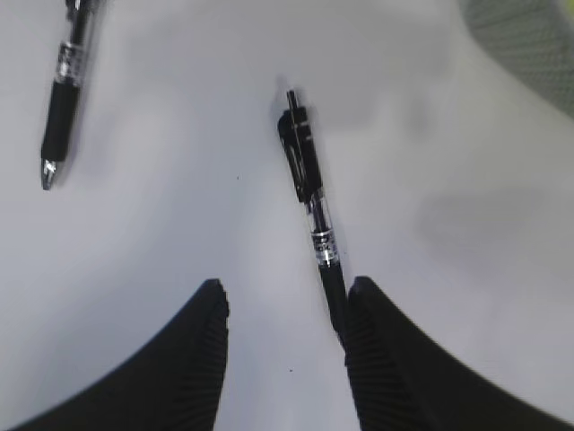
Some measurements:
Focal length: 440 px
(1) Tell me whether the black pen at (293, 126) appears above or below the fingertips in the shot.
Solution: above
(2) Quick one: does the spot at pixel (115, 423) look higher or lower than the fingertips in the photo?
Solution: lower
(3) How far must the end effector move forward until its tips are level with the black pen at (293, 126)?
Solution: 11.5 cm
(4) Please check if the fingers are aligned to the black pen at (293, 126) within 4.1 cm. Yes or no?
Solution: yes
